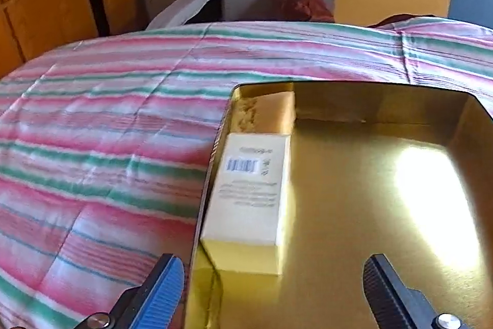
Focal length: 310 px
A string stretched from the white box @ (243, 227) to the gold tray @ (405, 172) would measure 18.4 centimeters.
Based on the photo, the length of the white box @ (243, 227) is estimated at 10.7 centimeters.
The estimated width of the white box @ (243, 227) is 5.2 centimeters.
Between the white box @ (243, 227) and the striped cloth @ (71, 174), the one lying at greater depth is the striped cloth.
